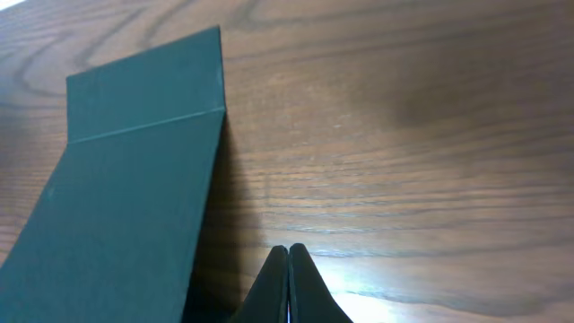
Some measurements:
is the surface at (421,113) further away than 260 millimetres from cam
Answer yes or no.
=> No.
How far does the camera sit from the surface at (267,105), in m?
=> In camera coordinates, the surface at (267,105) has a depth of 0.238 metres.
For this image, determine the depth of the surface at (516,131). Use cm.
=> The surface at (516,131) is at a depth of 17.8 centimetres.
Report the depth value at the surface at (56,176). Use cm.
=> The camera sees the surface at (56,176) at a depth of 29.0 centimetres.
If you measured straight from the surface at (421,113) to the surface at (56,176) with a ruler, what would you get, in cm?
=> A string stretched from the surface at (421,113) to the surface at (56,176) would measure 33.9 centimetres.
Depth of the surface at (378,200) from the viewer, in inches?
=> From where the picture was taken, the surface at (378,200) is about 8.0 inches away.
